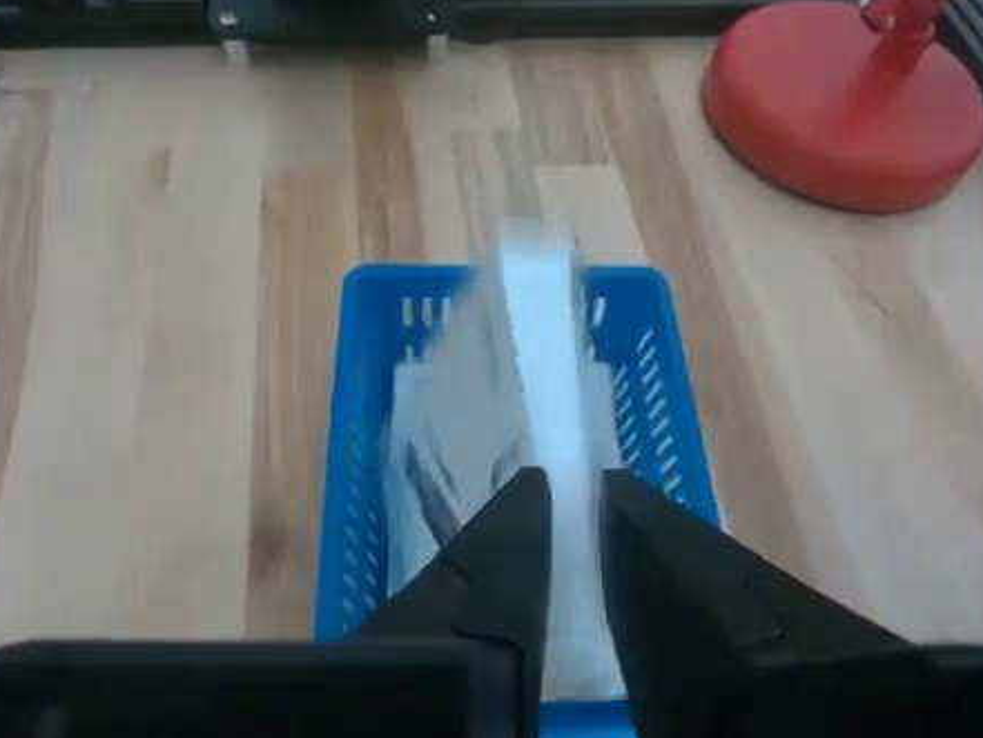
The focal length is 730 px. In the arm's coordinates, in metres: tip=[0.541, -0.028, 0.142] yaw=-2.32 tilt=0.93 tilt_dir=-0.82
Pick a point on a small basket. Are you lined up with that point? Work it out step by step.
Small basket: at (397, 295)
Where the gripper would land, going straight down: (492, 678)
Gap right in the image ≈ -0.040 m
Gap up in the image ≈ 0.117 m
Image right, in the arm's axes = (cos(yaw), sin(yaw)) = (cos(-2.32), sin(-2.32)) = (-0.681, -0.732)
Image up, in the arm's axes = (-sin(yaw), cos(yaw)) = (0.732, -0.681)
Move = gap right * image right + gap up * image up = -0.040 * (-0.681, -0.732) + 0.117 * (0.732, -0.681) = (0.113, -0.050) m
Target = tip + move = (0.541, -0.028) + (0.113, -0.050) = (0.654, -0.078) m
Length of the move = sqrt(0.113^2 + (-0.050)^2) = 0.124 m
Lined up (within 0.02 m)? 0.124 >= 0.02, so no
